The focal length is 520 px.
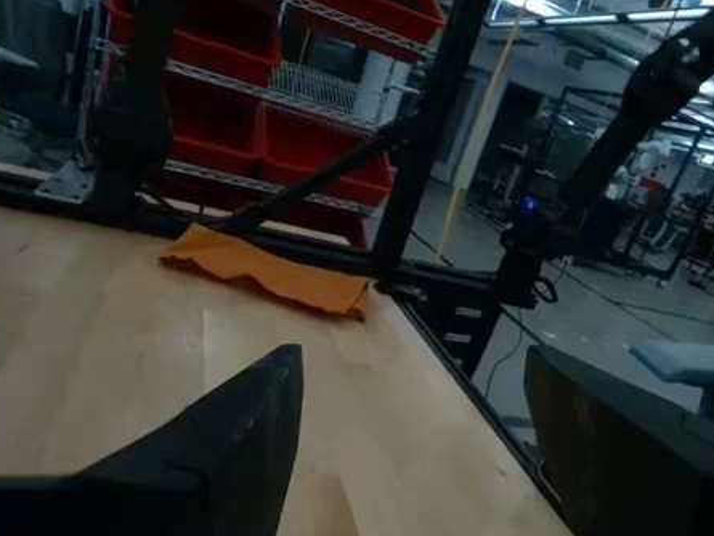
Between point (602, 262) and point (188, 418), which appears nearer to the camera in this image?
point (188, 418)

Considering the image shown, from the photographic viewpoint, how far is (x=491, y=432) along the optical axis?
0.447 m

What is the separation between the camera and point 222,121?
6.771 feet

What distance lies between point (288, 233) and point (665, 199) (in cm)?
486.6

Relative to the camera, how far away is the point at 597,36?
4.736m

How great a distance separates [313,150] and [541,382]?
2181 mm

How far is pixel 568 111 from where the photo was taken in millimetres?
4874

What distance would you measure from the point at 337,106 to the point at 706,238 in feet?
13.807

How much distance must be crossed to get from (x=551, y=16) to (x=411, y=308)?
499.6 cm

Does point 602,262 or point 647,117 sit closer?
point 647,117

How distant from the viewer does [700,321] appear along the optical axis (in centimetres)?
460.0

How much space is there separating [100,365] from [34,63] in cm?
312.8

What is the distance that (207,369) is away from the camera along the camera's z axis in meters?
0.410

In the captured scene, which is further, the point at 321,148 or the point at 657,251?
the point at 657,251

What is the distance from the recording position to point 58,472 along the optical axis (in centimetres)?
27.7

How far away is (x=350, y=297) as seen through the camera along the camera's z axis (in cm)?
61.4

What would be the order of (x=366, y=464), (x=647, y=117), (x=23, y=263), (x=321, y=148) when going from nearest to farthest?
1. (x=366, y=464)
2. (x=23, y=263)
3. (x=647, y=117)
4. (x=321, y=148)

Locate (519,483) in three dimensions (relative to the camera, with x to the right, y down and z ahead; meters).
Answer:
(0.124, 0.165, 0.389)

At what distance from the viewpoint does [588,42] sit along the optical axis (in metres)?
4.780

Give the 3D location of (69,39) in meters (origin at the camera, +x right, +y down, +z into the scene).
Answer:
(-1.628, -1.297, 2.989)

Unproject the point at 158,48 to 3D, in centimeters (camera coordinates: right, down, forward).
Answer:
(-21.1, -23.3, 56.0)

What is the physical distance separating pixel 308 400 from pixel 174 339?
4.94 inches

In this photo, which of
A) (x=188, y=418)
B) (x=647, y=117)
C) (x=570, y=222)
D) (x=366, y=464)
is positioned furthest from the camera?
(x=570, y=222)
